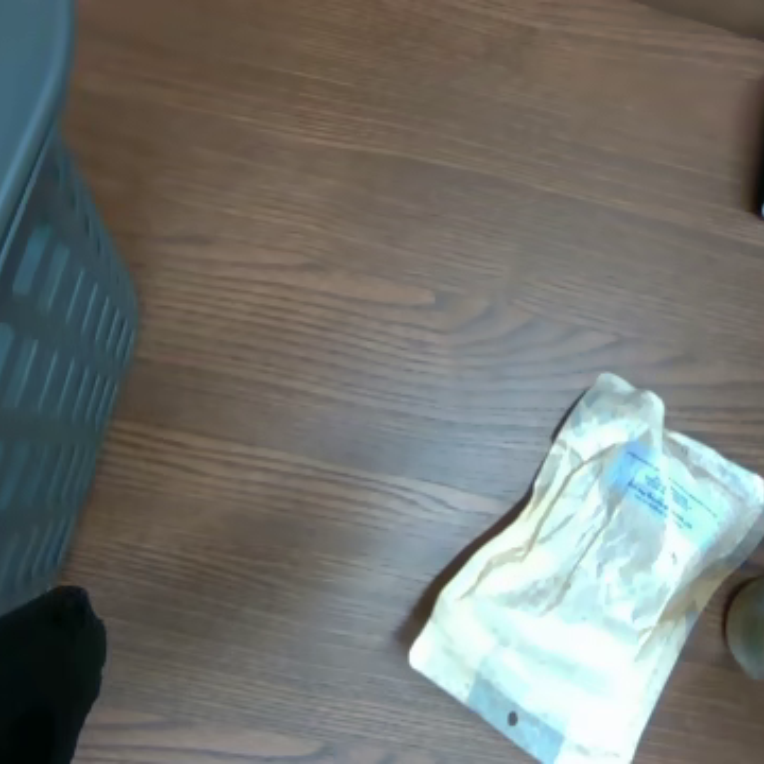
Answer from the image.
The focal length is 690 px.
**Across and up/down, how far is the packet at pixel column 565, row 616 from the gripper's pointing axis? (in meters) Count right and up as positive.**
+0.076, -0.235

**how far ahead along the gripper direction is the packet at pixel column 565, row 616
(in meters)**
0.240

